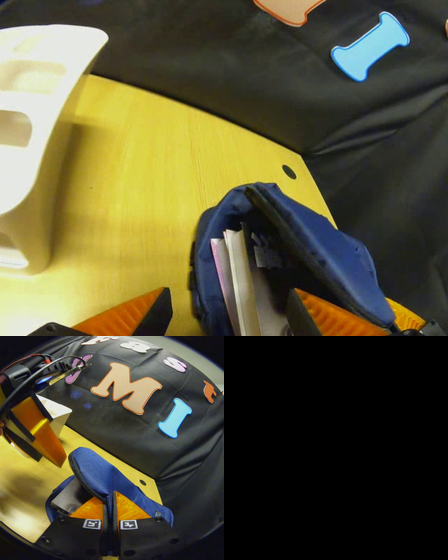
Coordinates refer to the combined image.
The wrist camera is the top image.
Say the depth of the yellow table at (121, 177).
Answer:
roughly 12.6 inches
Which is farther out, the surface at (133, 168) or the surface at (153, 120)?
Answer:
the surface at (153, 120)
What's the length of the vector from the yellow table at (121, 177) to the surface at (196, 105)?
Answer:
roughly 12.8 inches
So how far away from us is the surface at (174, 220) in this picture?
Answer:
roughly 12.6 inches
Camera-to-surface at (256, 107) range?
Answer:
roughly 22.7 inches
What's the depth to the surface at (147, 272)?
Answer:
roughly 9.5 inches
In terms of distance to the camera, which is greater: the surface at (124, 246) or the surface at (196, 105)?
Answer:
the surface at (196, 105)
